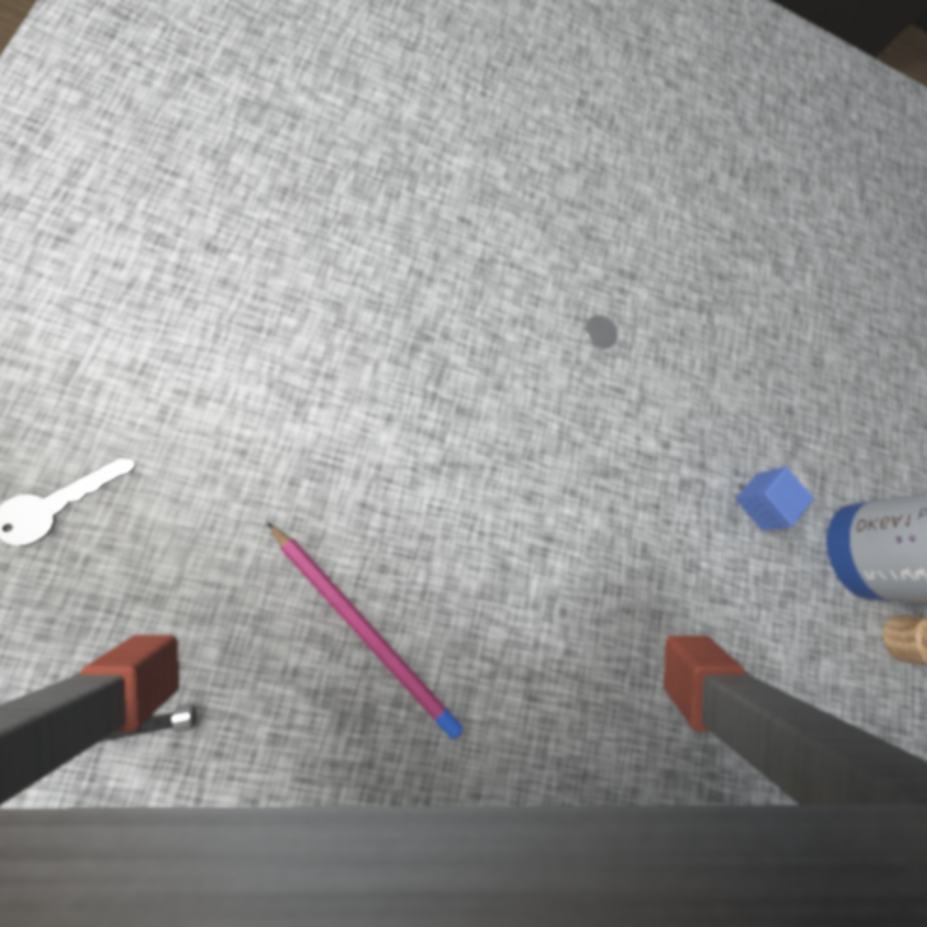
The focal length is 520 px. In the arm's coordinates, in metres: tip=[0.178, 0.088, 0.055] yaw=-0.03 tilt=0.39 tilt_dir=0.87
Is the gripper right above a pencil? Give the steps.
Pencil: at (367, 634)
Spot straight below the gripper: (378, 621)
Error right in the image ≈ -0.005 m
Error up in the image ≈ -0.004 m
Image right, in the arm's axes = (cos(yaw), sin(yaw)) = (cos(-0.03), sin(-0.03)) = (1.000, -0.030)
Image up, in the arm's axes = (-sin(yaw), cos(yaw)) = (0.030, 1.000)
Move = error right × image right + error up × image up = -0.005 × (1.000, -0.030) + (-0.004) × (0.030, 1.000) = (-0.005, -0.004) m
New position = tip + move = (0.178, 0.088) + (-0.005, -0.004) = (0.173, 0.084) m
Distance to move = √((-0.005)² + (-0.004)²) = 0.006 m
Lined up (within 0.02 m)? 0.006 < 0.02, so yes
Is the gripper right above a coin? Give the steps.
Coin: at (600, 331)
Spot straight below the gripper: (378, 621)
Error right in the image ≈ 0.115 m
Error up in the image ≈ 0.155 m
Image right, in the arm's axes = (cos(yaw), sin(yaw)) = (cos(-0.03), sin(-0.03)) = (1.000, -0.030)
Image up, in the arm's axes = (-sin(yaw), cos(yaw)) = (0.030, 1.000)
Move = error right × image right + error up × image up = 0.115 × (1.000, -0.030) + 0.155 × (0.030, 1.000) = (0.120, 0.152) m
New position = tip + move = (0.178, 0.088) + (0.120, 0.152) = (0.298, 0.240) m
Distance to move = √(0.120² + 0.152²) = 0.194 m
Lined up (within 0.02 m)? 0.194 ≥ 0.02, so no
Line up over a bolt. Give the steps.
Bolt: at (163, 722)
Spot straight below the gripper: (378, 621)
Error right in the image ≈ -0.078 m
Error up in the image ≈ -0.034 m
Image right, in the arm's axes = (cos(yaw), sin(yaw)) = (cos(-0.03), sin(-0.03)) = (1.000, -0.030)
Image up, in the arm's axes = (-sin(yaw), cos(yaw)) = (0.030, 1.000)
Move = error right × image right + error up × image up = -0.078 × (1.000, -0.030) + (-0.034) × (0.030, 1.000) = (-0.079, -0.032) m
New position = tip + move = (0.178, 0.088) + (-0.079, -0.032) = (0.099, 0.056) m
Distance to move = √((-0.079)² + (-0.032)²) = 0.085 m
Lined up before the move (within 0.02 m)? 0.085 ≥ 0.02, so no
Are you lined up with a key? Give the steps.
Key: at (43, 513)
Spot straight below the gripper: (378, 621)
Error right in the image ≈ -0.130 m
Error up in the image ≈ 0.043 m
Image right, in the arm's axes = (cos(yaw), sin(yaw)) = (cos(-0.03), sin(-0.03)) = (1.000, -0.030)
Image up, in the arm's axes = (-sin(yaw), cos(yaw)) = (0.030, 1.000)
Move = error right × image right + error up × image up = -0.130 × (1.000, -0.030) + 0.043 × (0.030, 1.000) = (-0.129, 0.047) m
New position = tip + move = (0.178, 0.088) + (-0.129, 0.047) = (0.049, 0.135) m
Distance to move = √((-0.129)² + 0.047²) = 0.137 m
Lined up (within 0.02 m)? 0.137 ≥ 0.02, so no
